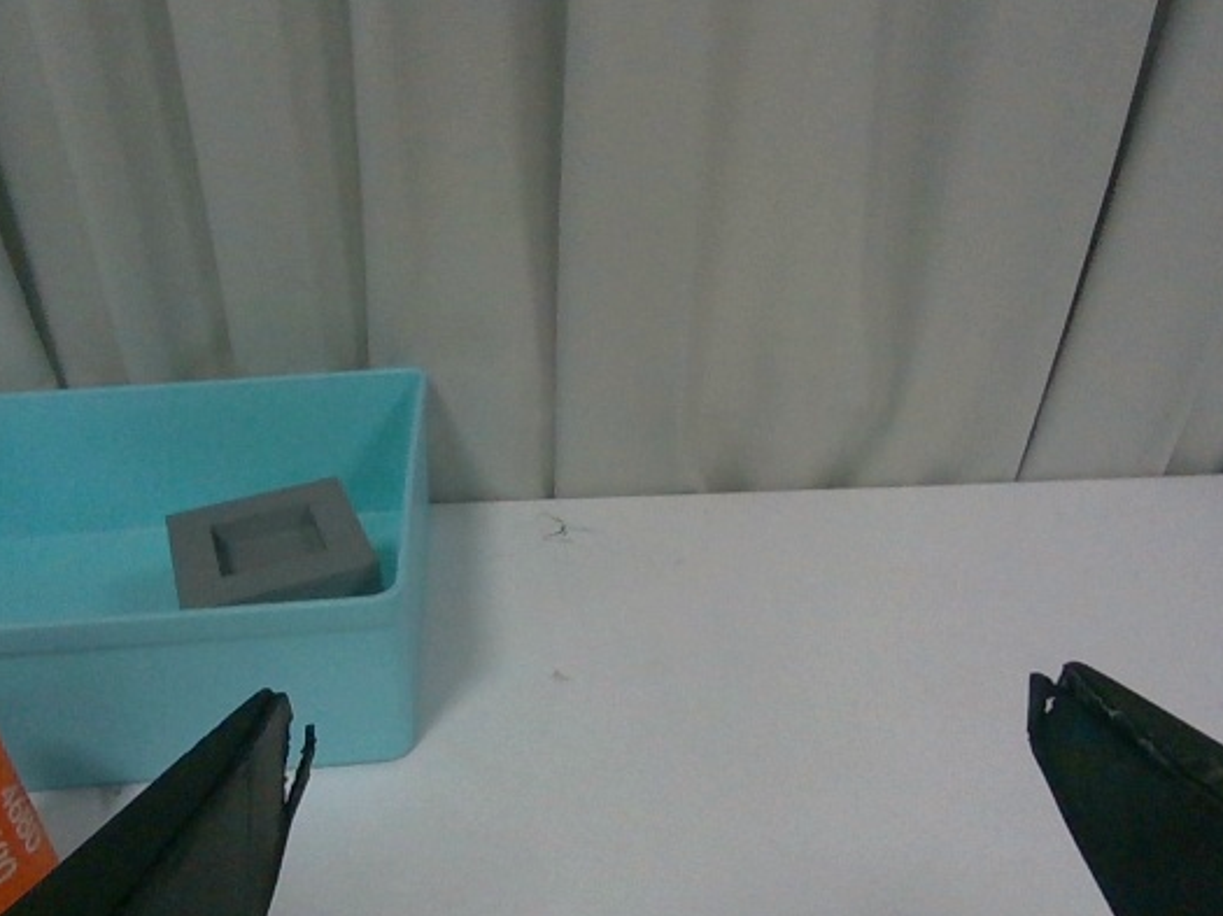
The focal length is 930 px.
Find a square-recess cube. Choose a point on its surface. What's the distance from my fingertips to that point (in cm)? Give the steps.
Where the fingertips would meet: at (627, 697), depth ≈ 10.0 cm
Square-recess cube: at (285, 546), depth ≈ 46.6 cm
Forward = object depth - fingertip depth = 46.6 - 10.0 = 36.6 cm
Right of the fingertips ≈ -14.3 cm
Down from the fingertips ≈ 0.6 cm
Total distance = √(forward² + right² + down²) = √(36.6² + (-14.3)² + 0.6²) = 39.3 cm
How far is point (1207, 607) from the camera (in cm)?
52.3
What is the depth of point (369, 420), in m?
0.583
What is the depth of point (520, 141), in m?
0.504
